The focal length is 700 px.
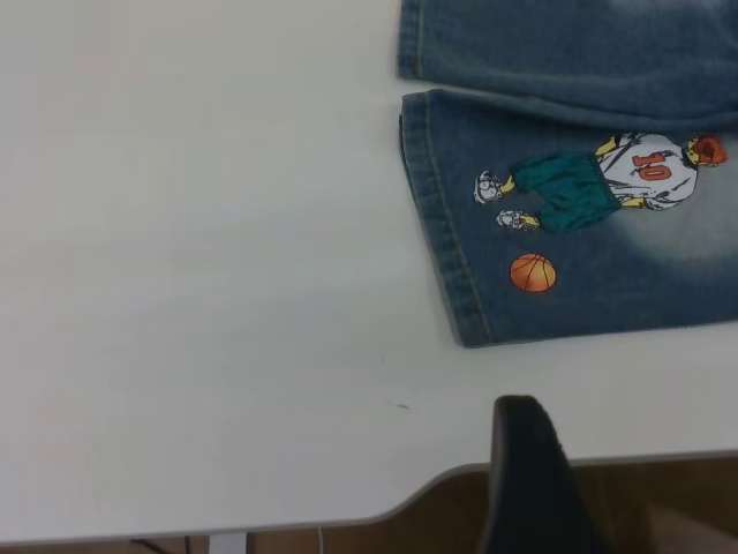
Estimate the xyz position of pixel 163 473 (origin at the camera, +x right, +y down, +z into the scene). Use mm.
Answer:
(-111, 98, 369)

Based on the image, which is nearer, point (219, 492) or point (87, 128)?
point (219, 492)

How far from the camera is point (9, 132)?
0.491m

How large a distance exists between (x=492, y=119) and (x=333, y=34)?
0.469ft

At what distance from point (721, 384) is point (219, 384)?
0.272 m

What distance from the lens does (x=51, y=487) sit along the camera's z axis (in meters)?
0.368

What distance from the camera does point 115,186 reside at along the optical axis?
465 millimetres

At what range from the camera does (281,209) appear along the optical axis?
17.76 inches

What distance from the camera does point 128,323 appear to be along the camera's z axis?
1.359ft

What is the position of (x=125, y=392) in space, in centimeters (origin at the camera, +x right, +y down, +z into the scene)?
(-13.9, 6.0, 39.3)

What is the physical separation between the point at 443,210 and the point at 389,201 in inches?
1.39

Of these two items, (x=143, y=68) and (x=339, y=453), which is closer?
(x=339, y=453)

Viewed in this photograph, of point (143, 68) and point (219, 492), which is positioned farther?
point (143, 68)

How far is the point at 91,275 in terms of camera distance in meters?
0.432

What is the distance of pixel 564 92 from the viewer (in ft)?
1.574

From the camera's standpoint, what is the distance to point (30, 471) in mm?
373

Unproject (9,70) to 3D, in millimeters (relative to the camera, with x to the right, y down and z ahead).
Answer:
(-267, -156, 520)

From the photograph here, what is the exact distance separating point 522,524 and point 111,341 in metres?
0.365

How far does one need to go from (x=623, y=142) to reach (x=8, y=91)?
16.86 inches

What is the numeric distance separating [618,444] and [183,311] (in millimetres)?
252

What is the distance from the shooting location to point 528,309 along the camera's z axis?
0.408 m
